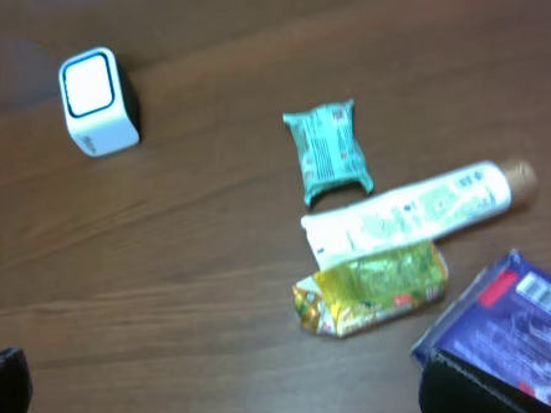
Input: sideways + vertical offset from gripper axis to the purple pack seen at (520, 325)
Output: 222 mm to the right, 124 mm down.
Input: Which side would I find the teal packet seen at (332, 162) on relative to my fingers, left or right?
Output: Right.
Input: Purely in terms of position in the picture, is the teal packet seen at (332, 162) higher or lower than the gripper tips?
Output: Higher.
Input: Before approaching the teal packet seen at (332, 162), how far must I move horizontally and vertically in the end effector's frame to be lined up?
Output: 120 mm to the right, 55 mm down.
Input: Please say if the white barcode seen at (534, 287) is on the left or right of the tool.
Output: Right.
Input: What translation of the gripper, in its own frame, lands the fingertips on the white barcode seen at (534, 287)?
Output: 240 mm to the right, 104 mm down, 191 mm forward.
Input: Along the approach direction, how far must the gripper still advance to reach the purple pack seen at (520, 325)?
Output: 170 mm.
